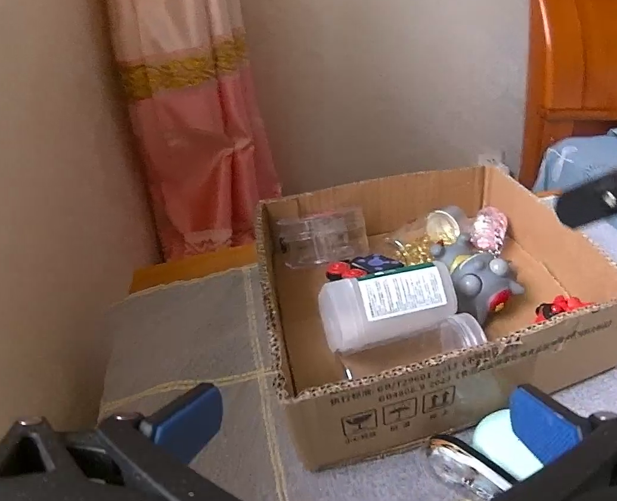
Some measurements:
(1) distance camera the point at (183, 223)
No need to be exact.
Solution: 78 centimetres.
(2) Is it more than 50 centimetres from the camera to the open cardboard box @ (551, 353)? Yes or no?
Solution: No.
(3) What's the depth of the pink crystal trinket @ (491, 228) in this frame? No need to be exact.
Solution: 39 centimetres.
(4) between the point at (561, 261) and the white labelled bottle @ (390, 302) which is further from camera
Solution: The point at (561, 261).
(5) Tell me the distance between the pink crystal trinket @ (491, 228) and the open cardboard box @ (551, 353). No need to be exact.
Solution: 18 centimetres.
(6) Tell me whether the pink curtain @ (193, 121) is closer to the camera than the point at (490, 2). Yes or no?
Solution: Yes.
(7) Length of the straight line joining the white labelled bottle @ (390, 302) and the point at (490, 2)? No need to be exact.
Solution: 102 centimetres.
